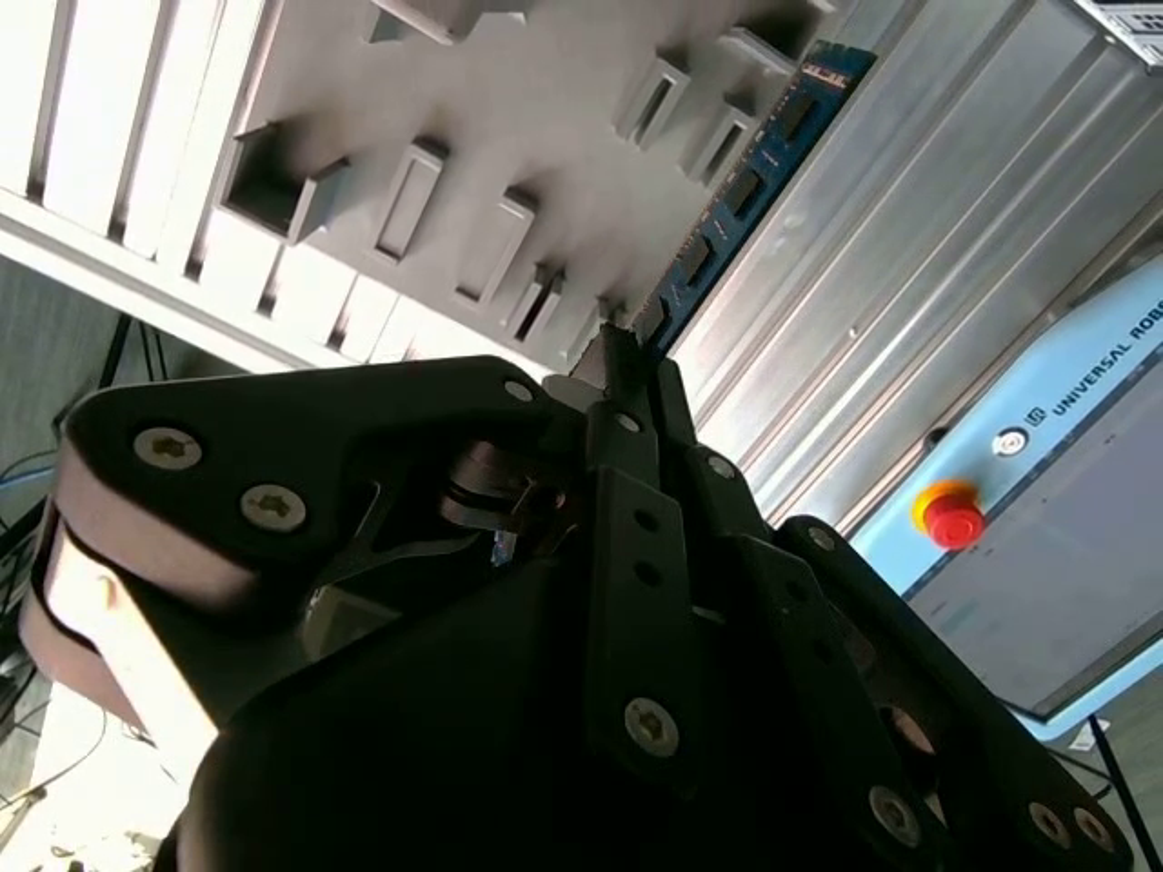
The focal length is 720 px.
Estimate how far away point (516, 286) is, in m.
0.365
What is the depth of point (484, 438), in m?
0.110
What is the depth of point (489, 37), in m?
0.307
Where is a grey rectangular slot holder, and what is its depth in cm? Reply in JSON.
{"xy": [413, 182], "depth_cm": 33.1}
